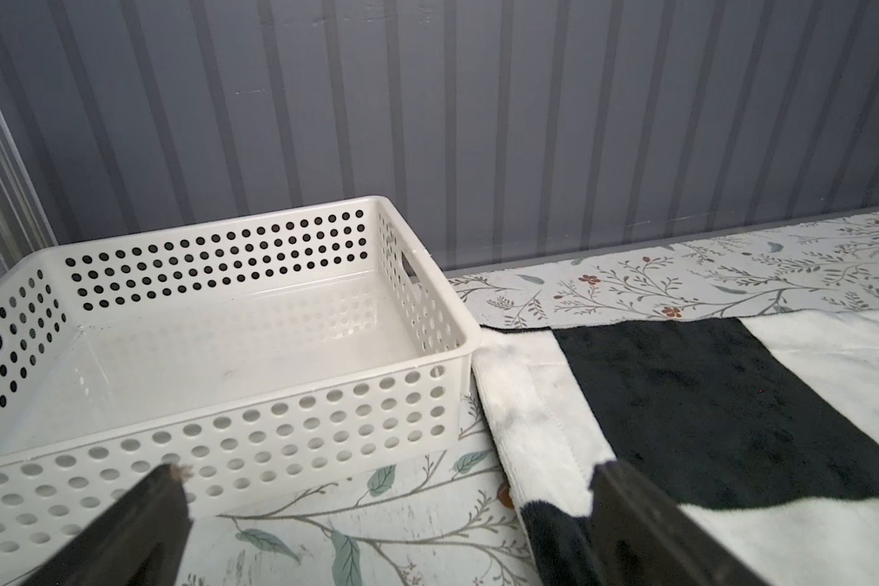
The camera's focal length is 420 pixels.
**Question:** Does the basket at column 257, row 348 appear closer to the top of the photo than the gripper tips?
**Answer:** yes

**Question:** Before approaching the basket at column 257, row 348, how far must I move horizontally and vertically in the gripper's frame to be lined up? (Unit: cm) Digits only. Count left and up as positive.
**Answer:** (+11.1, -15.8)

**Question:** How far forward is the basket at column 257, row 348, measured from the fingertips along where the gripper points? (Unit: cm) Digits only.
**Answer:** 23.2

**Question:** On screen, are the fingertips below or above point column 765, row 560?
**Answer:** above

